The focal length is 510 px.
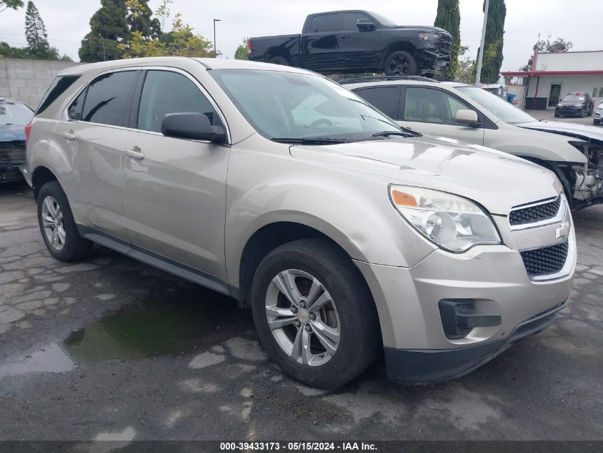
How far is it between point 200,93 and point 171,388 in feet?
6.22

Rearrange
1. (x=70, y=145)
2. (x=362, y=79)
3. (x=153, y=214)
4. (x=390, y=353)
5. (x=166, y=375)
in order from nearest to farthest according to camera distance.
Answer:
(x=390, y=353)
(x=166, y=375)
(x=153, y=214)
(x=70, y=145)
(x=362, y=79)

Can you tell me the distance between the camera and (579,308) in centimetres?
389

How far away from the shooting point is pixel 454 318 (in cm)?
232

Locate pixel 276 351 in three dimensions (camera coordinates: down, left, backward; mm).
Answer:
(716, 141, -2902)

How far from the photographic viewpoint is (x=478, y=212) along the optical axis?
7.90 feet

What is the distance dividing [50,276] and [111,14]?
4589 centimetres

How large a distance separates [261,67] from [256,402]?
2.41 m

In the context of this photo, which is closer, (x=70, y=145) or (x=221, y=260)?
(x=221, y=260)

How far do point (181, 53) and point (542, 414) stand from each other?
20.2 m

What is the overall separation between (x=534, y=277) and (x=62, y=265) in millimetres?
4156

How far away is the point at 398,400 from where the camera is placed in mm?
2695

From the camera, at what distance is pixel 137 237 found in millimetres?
3792

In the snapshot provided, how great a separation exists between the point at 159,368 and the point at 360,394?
47.0 inches

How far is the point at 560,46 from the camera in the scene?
72.4 metres

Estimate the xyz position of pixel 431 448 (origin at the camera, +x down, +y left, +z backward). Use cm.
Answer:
(101, -59, -232)

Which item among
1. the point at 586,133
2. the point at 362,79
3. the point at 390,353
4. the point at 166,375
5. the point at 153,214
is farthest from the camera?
the point at 362,79

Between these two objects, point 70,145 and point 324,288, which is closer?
point 324,288

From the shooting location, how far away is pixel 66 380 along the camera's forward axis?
290 centimetres

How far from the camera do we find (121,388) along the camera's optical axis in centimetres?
280

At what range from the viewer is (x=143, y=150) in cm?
360

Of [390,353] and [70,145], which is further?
[70,145]

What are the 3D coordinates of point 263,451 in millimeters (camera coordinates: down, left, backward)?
(1019, 174, -2305)
